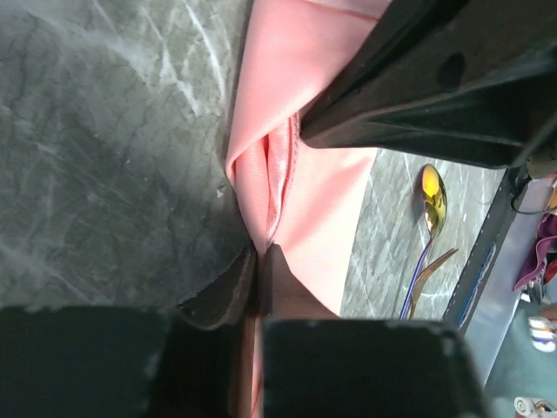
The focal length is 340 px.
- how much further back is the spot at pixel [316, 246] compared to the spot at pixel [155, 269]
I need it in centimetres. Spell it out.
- five centimetres
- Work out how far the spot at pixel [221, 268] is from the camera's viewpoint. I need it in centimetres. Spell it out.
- fifteen centimetres
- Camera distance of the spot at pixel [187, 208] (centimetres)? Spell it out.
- thirteen centimetres
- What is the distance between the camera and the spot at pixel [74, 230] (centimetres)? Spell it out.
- ten centimetres
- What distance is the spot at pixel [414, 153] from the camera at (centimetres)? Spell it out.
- thirteen centimetres
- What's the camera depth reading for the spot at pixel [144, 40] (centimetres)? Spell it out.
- ten centimetres
